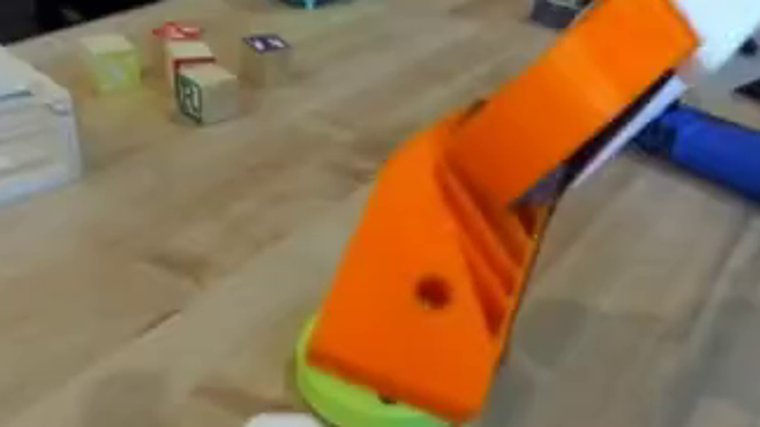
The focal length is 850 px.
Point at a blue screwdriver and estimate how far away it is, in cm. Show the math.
Pixel: (718, 148)
Edges: (729, 189), (755, 131)
Size in the image = sqrt((755 - 729)**2 + (189 - 131)**2) = 64 px
True size ~ 4.3 cm
Distance from the camera = focal length * true size / size in the image = 850 * 4.3 / 64 = 57.1 cm
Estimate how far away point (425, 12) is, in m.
0.841
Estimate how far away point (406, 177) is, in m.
0.183
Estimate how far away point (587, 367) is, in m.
0.441
